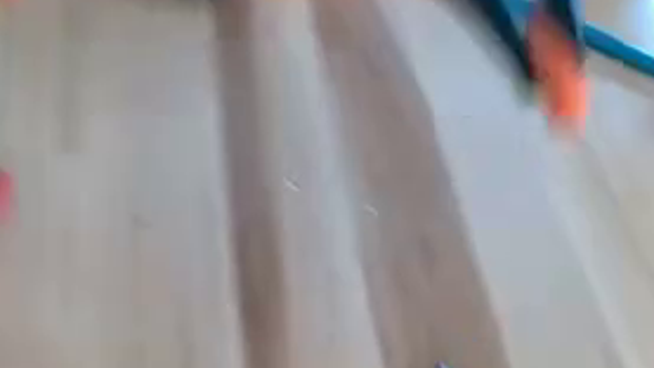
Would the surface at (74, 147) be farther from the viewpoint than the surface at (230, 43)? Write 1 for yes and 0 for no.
0
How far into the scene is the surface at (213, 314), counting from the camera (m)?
0.227 m
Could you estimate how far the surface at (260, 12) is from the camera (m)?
0.331 m
